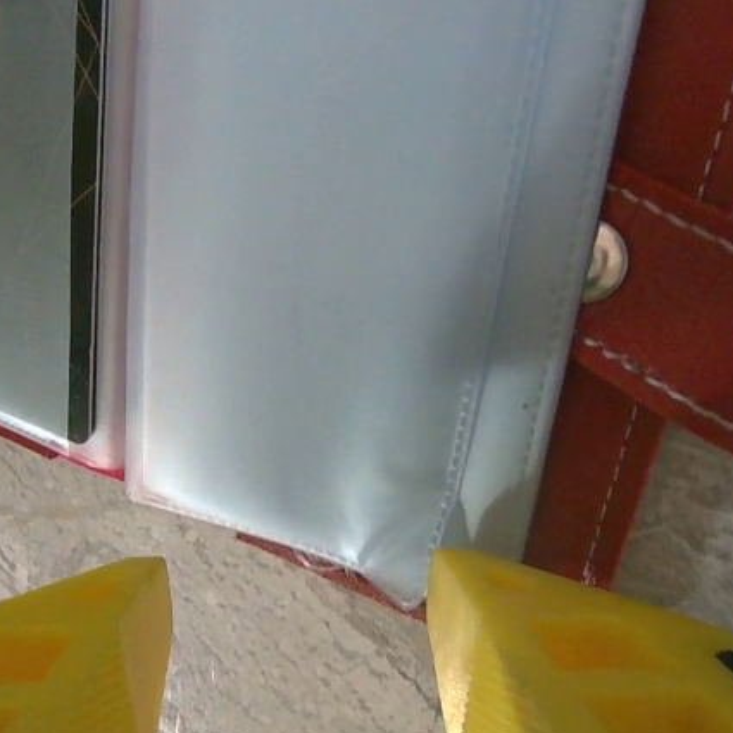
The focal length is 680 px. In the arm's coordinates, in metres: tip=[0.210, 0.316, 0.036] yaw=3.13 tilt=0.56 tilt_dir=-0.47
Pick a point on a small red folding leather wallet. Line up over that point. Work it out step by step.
Small red folding leather wallet: pixel (195, 225)
Spot straight below the gripper: (337, 546)
Gap right in the image: about -0.023 m
Gap up in the image: about 0.049 m
Image right, in the arm's axes = (cos(yaw), sin(yaw)) = (cos(3.13), sin(3.13)) = (-1.000, 0.012)
Image up, in the arm's axes = (-sin(yaw), cos(yaw)) = (-0.012, -1.000)
Move = gap right * image right + gap up * image up = -0.023 * (-1.000, 0.012) + 0.049 * (-0.012, -1.000) = (0.022, -0.049) m
Target = tip + move = (0.210, 0.316) + (0.022, -0.049) = (0.232, 0.267) m
Length of the move = sqrt(0.022^2 + (-0.049)^2) = 0.054 m
Already lined up (within 0.02 m)? 0.054 >= 0.02, so no
